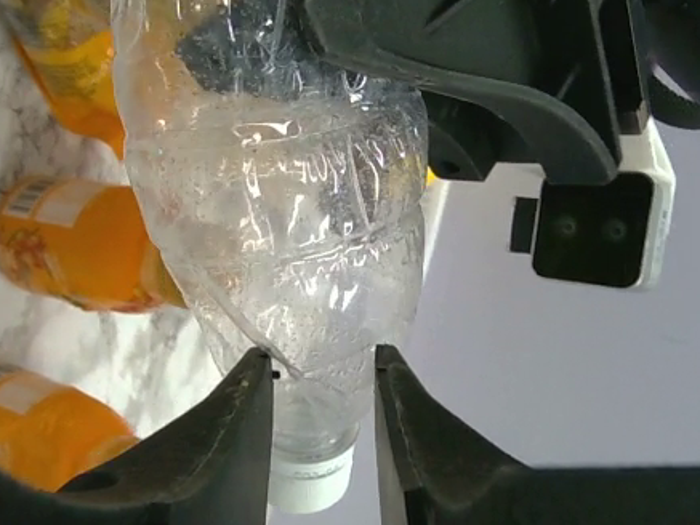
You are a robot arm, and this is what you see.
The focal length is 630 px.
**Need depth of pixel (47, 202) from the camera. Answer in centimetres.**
Roughly 29.5 centimetres.

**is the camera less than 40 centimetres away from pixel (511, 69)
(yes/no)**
yes

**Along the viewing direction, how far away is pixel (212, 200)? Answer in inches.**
Somewhere near 5.7 inches.

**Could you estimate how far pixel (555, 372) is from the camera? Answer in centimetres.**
I'd say 56.1 centimetres.

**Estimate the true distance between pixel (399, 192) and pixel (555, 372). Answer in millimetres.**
It's about 458 millimetres.

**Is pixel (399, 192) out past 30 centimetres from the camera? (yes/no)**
no

